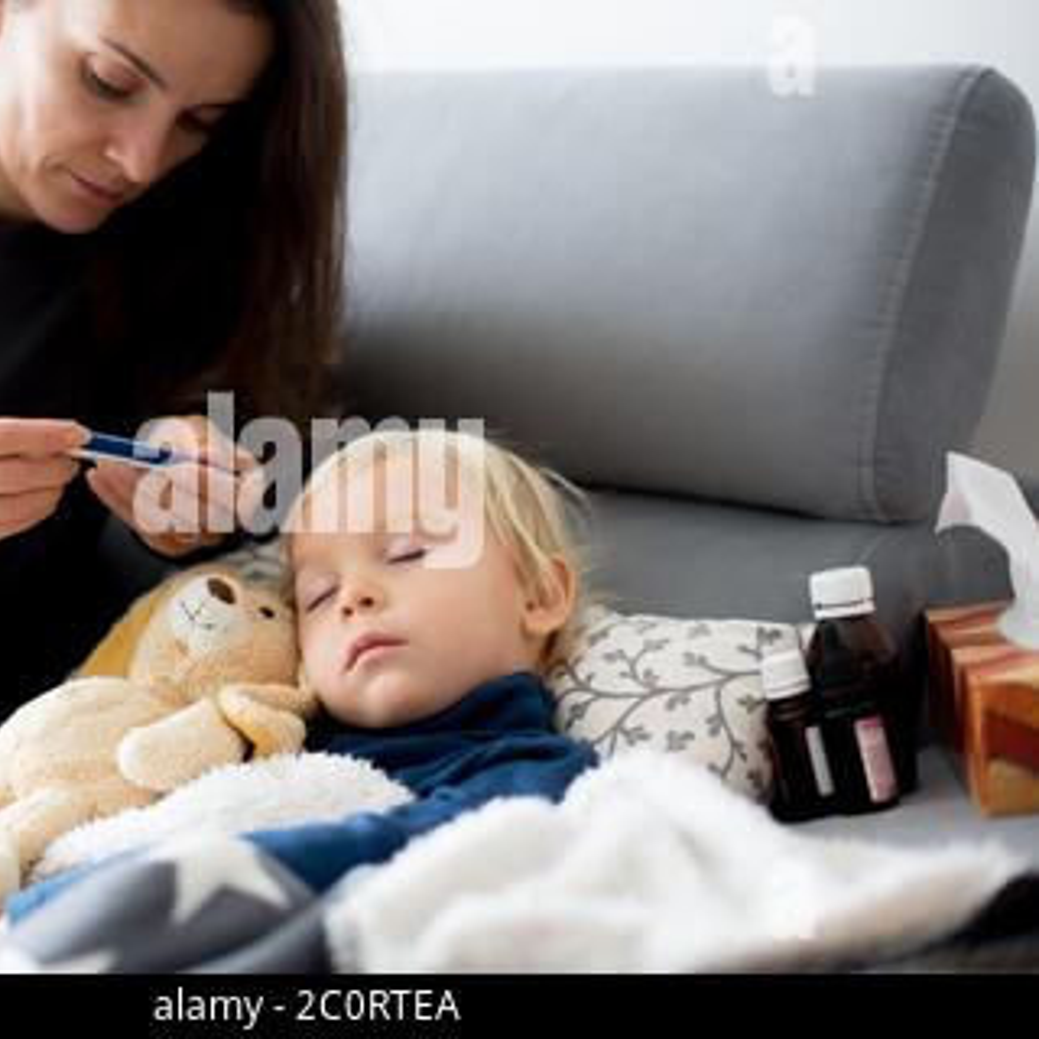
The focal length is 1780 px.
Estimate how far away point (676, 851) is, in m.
0.893
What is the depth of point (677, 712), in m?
1.254
